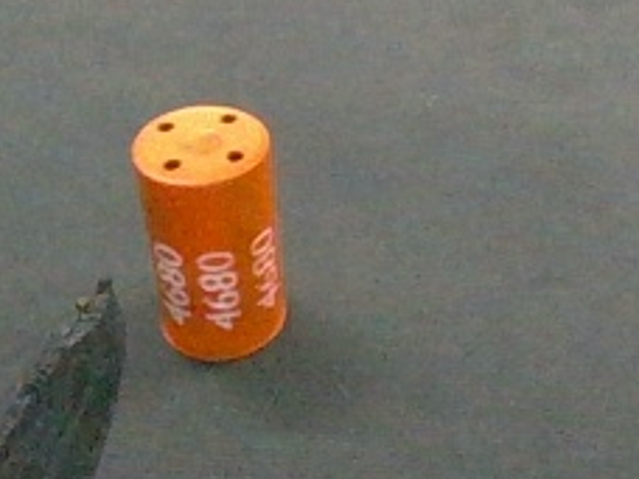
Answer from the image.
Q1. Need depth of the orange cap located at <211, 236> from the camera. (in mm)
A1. 368

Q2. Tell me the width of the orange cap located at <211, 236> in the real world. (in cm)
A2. 4.2

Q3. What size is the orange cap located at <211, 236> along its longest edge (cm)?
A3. 9.0

